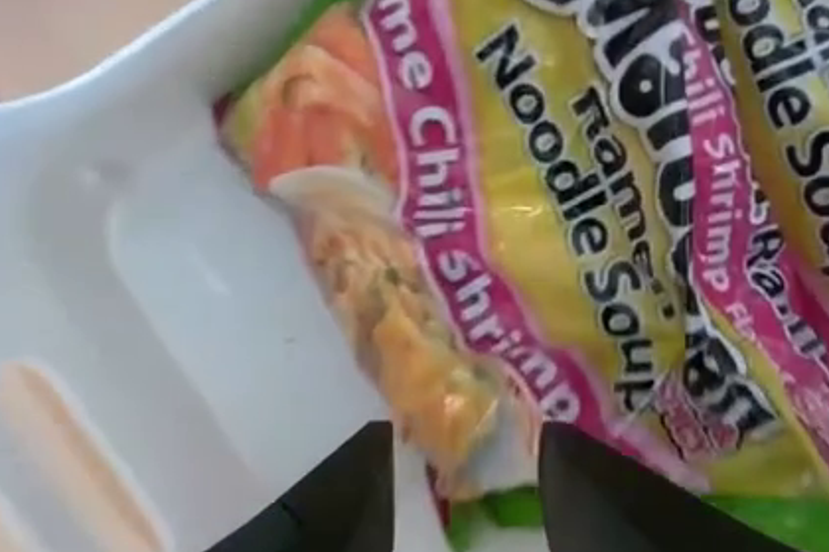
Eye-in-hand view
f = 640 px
pointing at the white bin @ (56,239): required horizontal and vertical move
Roughly is fine.
left: 12 centimetres, up: 2 centimetres
Project the fingertip-to-white bin vector onto the approach axis: how long is it? Roughly is fine.
9 centimetres
